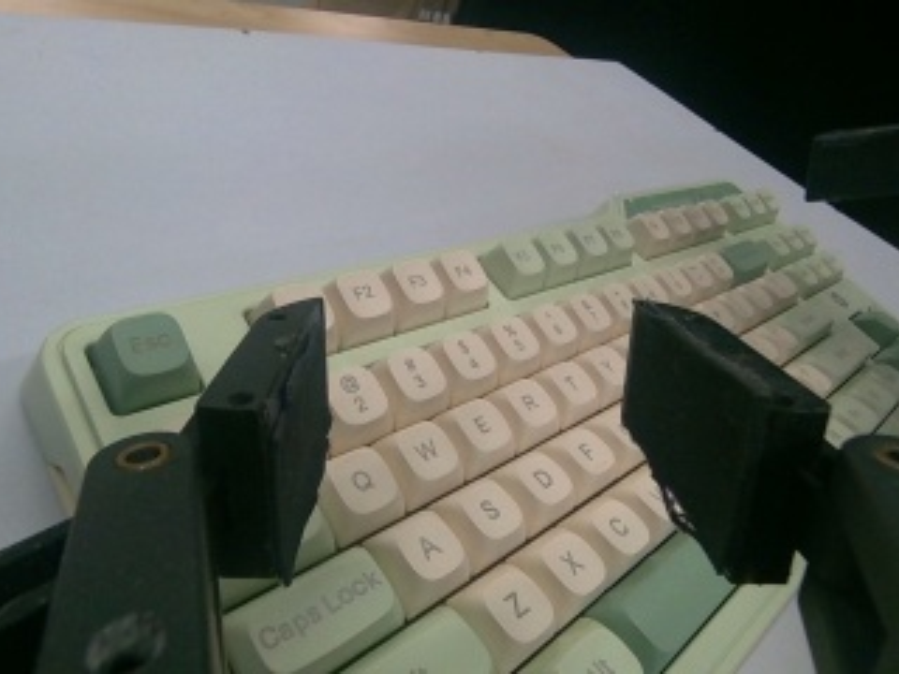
- Compute the depth of the green Esc key near (141,358) in camera coordinates. Use inches. Just the number.
= 5.0
- For a two-finger grasp, how wide is the green Esc key near (141,358)? Use inches. Just the number.
= 0.8
